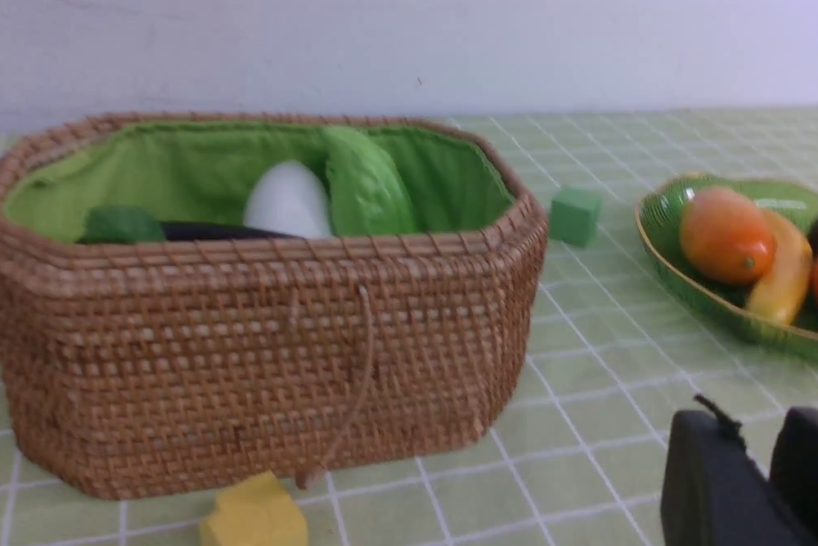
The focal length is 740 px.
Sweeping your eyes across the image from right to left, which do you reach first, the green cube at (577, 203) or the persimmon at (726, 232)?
the persimmon
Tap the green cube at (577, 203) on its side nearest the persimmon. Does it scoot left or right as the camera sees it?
left
